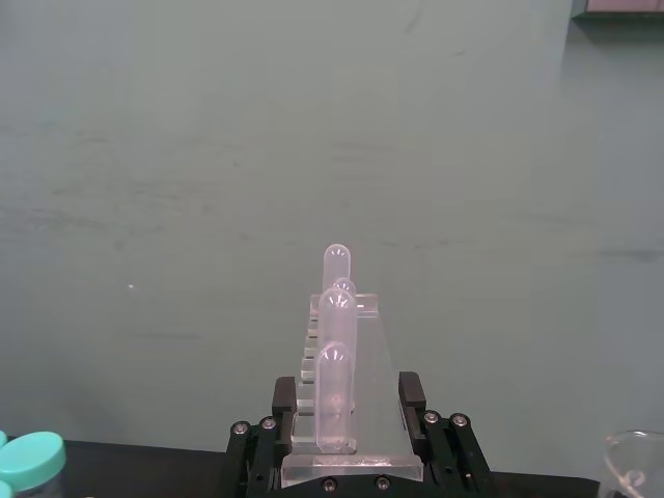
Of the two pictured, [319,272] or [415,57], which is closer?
[415,57]

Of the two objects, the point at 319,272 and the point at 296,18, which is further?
the point at 319,272

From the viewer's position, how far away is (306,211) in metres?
0.60

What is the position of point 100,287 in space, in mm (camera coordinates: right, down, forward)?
(-373, 62, 659)

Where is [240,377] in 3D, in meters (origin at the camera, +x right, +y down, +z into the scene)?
(-0.154, 0.217, 0.697)

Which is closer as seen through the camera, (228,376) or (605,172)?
(605,172)

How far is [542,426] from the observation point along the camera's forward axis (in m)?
0.70

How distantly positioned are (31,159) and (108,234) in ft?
0.50

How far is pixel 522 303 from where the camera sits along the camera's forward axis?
626 millimetres

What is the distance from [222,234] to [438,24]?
0.42 meters

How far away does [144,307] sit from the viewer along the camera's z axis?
0.67 m

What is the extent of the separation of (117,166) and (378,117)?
0.39 m

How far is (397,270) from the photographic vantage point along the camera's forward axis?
2.030ft

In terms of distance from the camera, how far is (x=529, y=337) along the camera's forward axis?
643mm

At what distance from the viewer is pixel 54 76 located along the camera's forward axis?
567mm

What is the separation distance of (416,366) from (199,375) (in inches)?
14.50

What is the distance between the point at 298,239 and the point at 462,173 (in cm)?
25.4

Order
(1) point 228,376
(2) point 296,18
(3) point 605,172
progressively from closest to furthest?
1. (2) point 296,18
2. (3) point 605,172
3. (1) point 228,376

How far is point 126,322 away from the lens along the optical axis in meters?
0.68

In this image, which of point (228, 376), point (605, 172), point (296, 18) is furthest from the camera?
point (228, 376)

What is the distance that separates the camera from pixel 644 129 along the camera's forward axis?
556mm

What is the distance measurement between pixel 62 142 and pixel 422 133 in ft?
1.71

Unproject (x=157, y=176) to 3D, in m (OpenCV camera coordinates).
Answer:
(-0.255, -0.108, 0.600)
